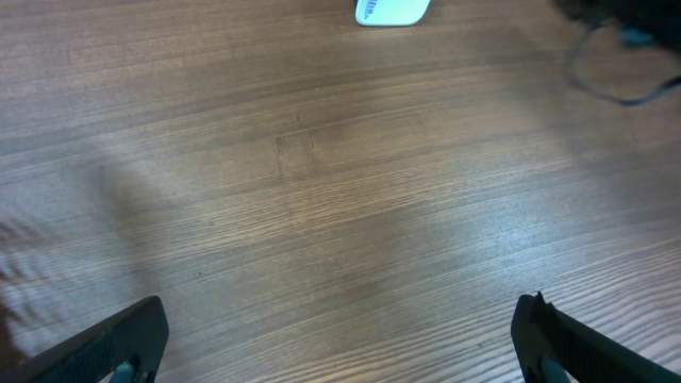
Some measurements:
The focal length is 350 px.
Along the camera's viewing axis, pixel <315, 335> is 13 in out.
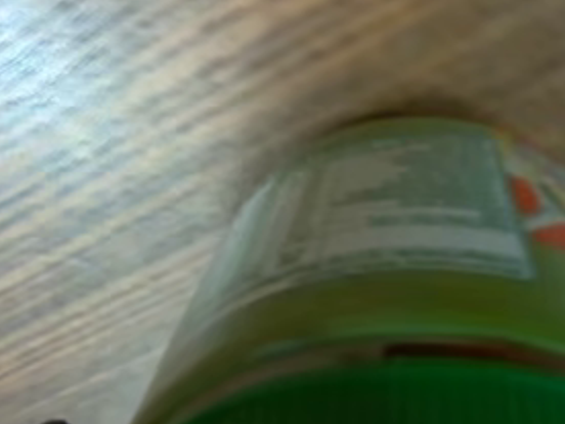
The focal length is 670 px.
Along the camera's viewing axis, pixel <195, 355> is 3 in out.
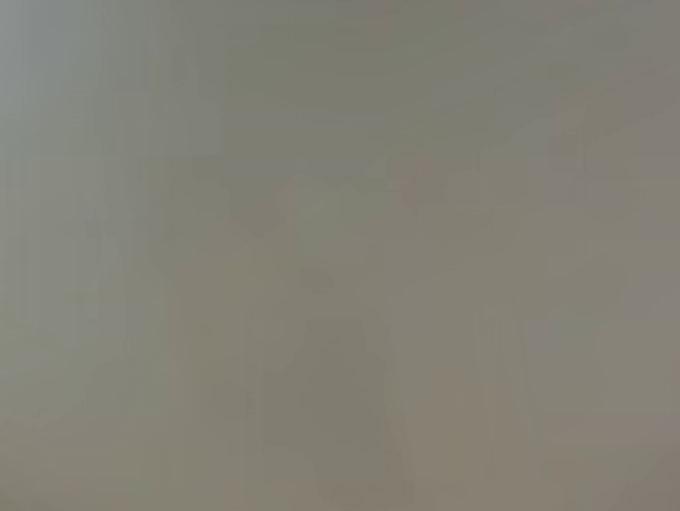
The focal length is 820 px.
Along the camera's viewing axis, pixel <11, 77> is 26 in out.
